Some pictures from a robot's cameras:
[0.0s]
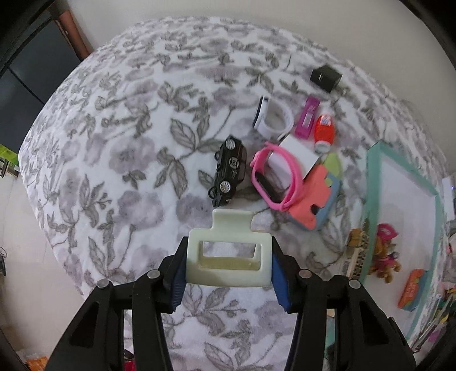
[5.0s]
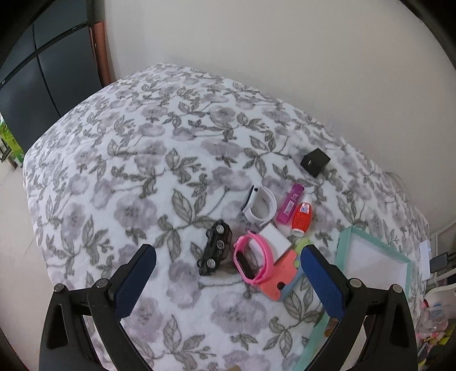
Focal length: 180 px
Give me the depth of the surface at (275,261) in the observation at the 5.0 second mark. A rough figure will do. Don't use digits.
Two hundred nine millimetres
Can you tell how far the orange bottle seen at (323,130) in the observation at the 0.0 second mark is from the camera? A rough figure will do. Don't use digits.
One hundred ninety-one millimetres
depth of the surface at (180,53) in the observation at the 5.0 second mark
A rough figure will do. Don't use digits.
Five hundred forty-nine millimetres
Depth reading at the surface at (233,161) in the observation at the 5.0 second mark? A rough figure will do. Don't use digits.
Three hundred fifteen millimetres
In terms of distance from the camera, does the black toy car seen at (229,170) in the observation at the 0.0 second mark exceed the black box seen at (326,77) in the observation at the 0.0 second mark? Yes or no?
No
